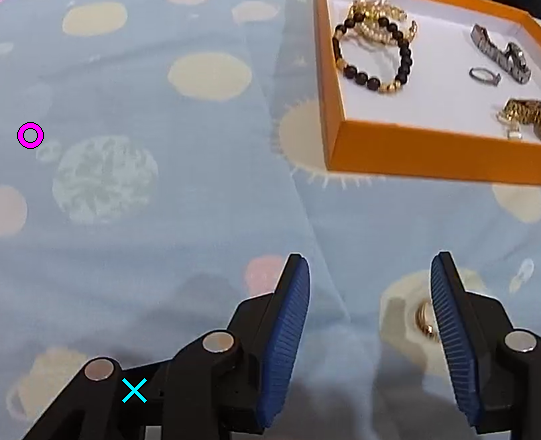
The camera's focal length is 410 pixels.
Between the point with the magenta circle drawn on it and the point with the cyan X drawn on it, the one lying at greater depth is the point with the magenta circle drawn on it.
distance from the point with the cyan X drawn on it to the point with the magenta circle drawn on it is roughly 16 cm
